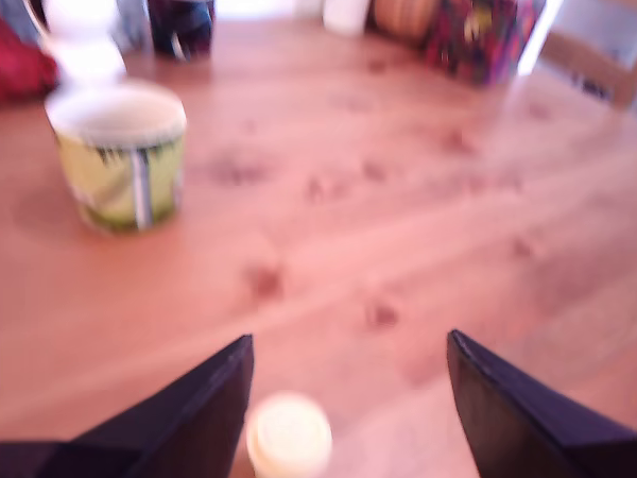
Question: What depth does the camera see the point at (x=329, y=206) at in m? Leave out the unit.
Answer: 0.411

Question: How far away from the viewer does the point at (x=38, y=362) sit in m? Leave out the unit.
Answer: 0.261

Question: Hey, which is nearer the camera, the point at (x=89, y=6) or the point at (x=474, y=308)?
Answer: point at (x=474, y=308)

